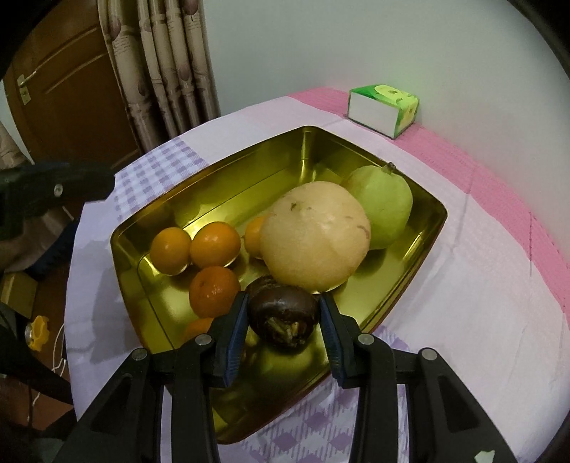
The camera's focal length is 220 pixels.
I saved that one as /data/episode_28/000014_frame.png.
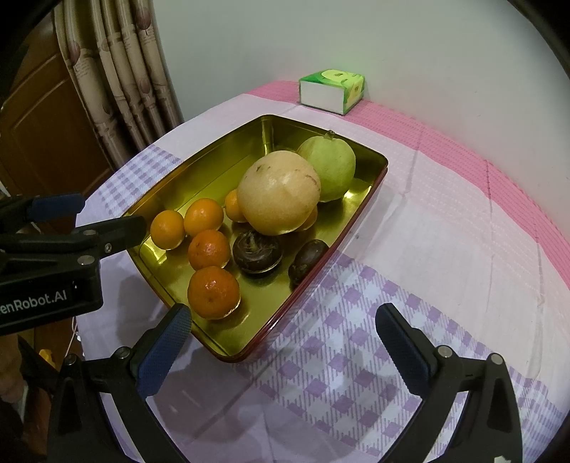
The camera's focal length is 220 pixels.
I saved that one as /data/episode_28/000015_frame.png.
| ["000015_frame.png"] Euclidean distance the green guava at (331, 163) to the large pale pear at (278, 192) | 0.074 metres |
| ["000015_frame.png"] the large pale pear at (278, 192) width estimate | 0.063 metres |
